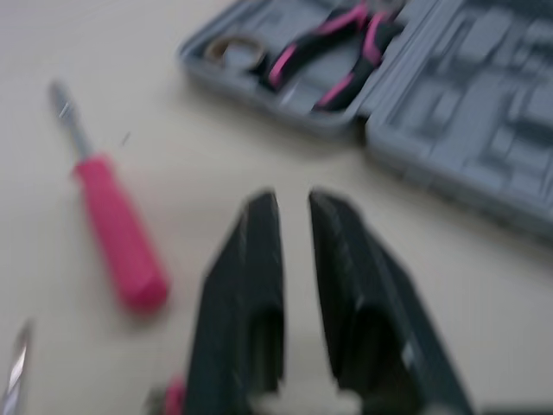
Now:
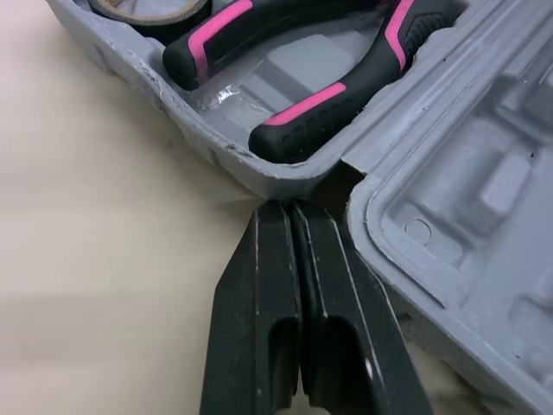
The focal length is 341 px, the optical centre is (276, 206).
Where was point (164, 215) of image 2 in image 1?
[280, 151]
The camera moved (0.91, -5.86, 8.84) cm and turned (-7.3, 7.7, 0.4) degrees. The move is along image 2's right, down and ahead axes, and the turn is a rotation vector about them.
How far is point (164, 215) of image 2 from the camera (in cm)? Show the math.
Match in image 1: (280, 151)
Lens distortion: small
Corrected for the turn = (280, 151) rotated by (7.3, -7.7, -0.4) degrees = (233, 105)
Shift in y = 105 - 215 = -110 px
Pixels from centre = 105 - 206 = -101 px
Depth = (focal length * move down - pixels from centre * move ahead) / shift = (341 * (-5.86) - (-101) * 8.84) / (-110) = (-1998.26 - (-892.84)) / (-110) = -1105.42 / (-110) = 10.0 cm
